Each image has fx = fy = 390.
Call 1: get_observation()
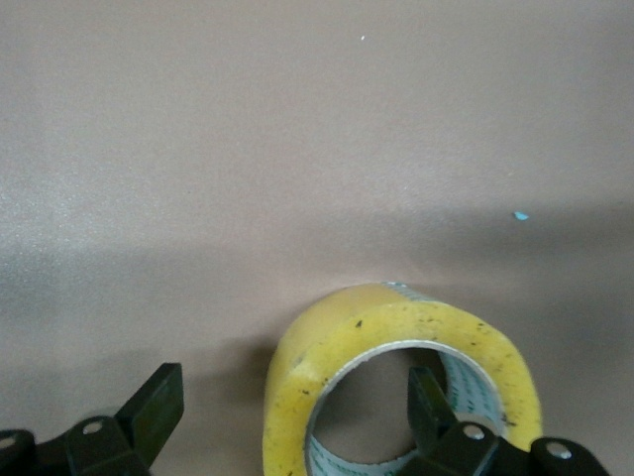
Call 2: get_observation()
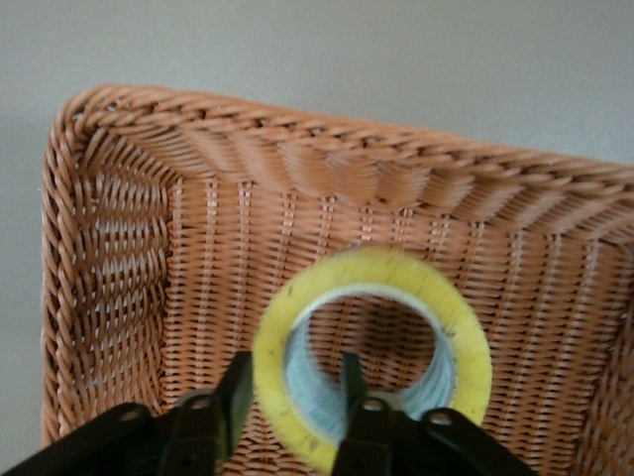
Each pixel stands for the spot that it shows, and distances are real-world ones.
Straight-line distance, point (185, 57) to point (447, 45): 14.7 centimeters.
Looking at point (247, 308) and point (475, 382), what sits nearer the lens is point (475, 382).
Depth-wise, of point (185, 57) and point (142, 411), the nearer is point (142, 411).
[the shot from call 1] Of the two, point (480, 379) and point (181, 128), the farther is point (181, 128).
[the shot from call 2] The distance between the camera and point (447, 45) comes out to 20.9 centimeters.
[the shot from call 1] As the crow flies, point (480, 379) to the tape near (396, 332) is 4.1 centimeters.
